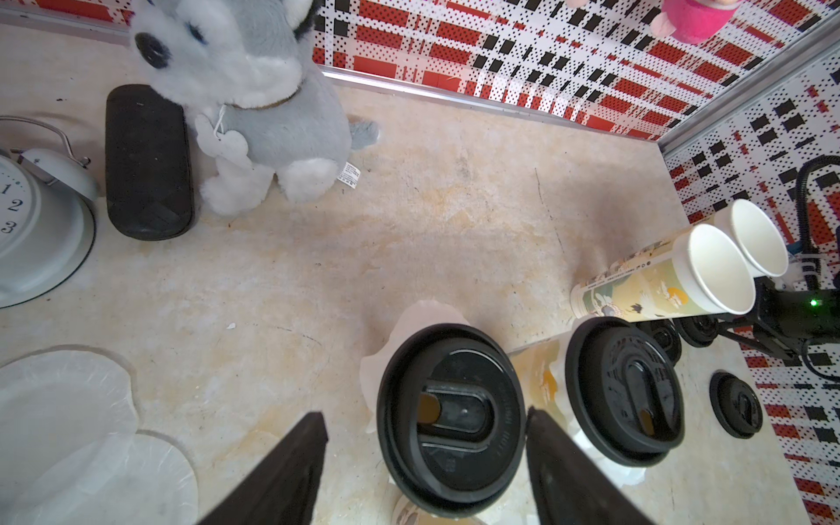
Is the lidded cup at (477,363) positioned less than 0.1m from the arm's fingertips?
yes
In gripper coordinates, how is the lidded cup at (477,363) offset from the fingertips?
0.029m right, then 0.033m down, then 0.058m forward
